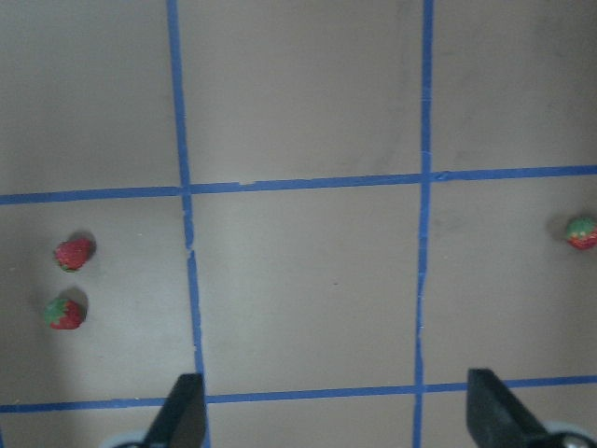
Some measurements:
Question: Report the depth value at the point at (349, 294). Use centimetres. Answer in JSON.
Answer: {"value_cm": 46.3}

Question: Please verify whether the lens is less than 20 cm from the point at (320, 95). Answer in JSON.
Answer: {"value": false}

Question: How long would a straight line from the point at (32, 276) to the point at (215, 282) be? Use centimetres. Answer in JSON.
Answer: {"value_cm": 19.2}

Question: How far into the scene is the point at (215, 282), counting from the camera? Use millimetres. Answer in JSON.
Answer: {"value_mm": 457}

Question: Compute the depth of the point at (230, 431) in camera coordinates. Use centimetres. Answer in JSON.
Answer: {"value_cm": 49.3}

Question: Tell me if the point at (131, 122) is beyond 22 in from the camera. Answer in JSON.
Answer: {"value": false}

